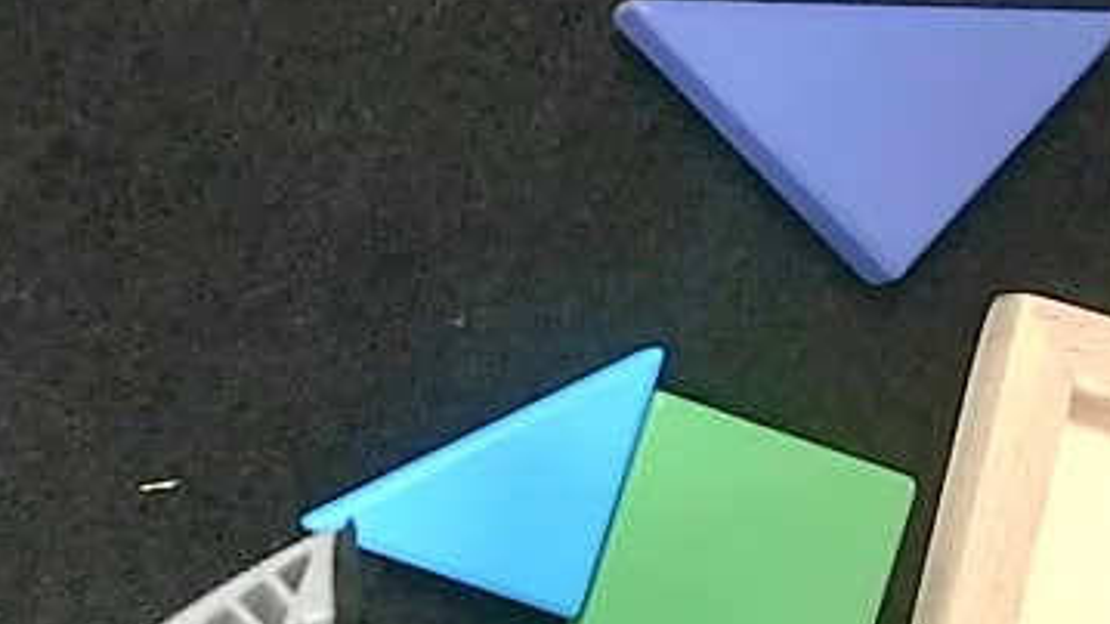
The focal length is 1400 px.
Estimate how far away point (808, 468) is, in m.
0.17
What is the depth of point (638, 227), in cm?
17.3
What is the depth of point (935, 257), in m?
0.18
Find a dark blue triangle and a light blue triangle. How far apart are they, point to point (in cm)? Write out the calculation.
Dark blue triangle: at (879, 118), depth: about 17.0 cm
Light blue triangle: at (511, 498), depth: about 16.1 cm
Offset across the image: about 6.4 cm
Depth offset = 17.0 - 16.1 = 0.9 cm
Straight-line distance = sqrt(offset across the image^2 + depth offset^2) = sqrt(6.4^2 + 0.9^2) = 6.5 cm
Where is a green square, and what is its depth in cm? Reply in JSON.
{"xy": [740, 566], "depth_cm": 16.5}
